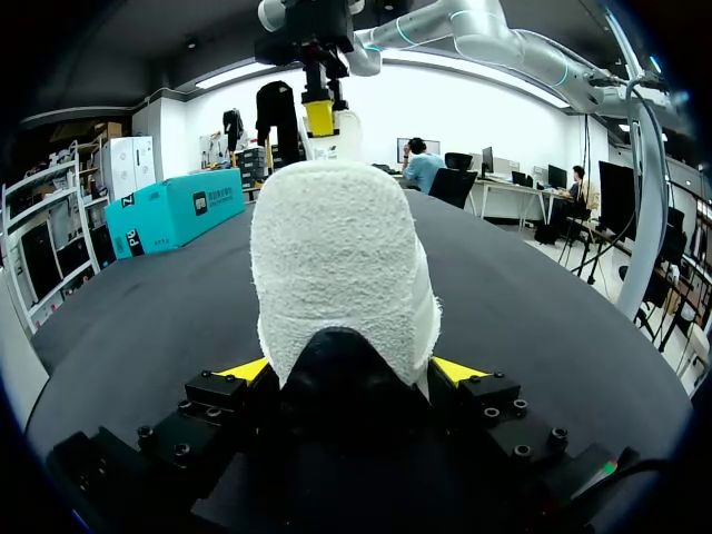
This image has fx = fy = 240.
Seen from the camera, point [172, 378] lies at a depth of 11.8 cm.
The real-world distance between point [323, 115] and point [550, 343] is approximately 28.3 cm.
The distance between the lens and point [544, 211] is 282.8 cm.
